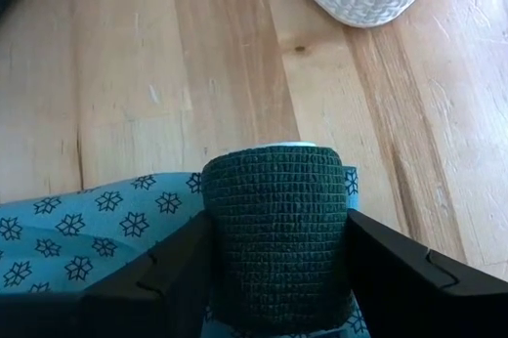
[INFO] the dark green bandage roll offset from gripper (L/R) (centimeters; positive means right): -0.4
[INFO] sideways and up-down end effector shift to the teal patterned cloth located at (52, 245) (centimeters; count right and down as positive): -8.5, 1.0
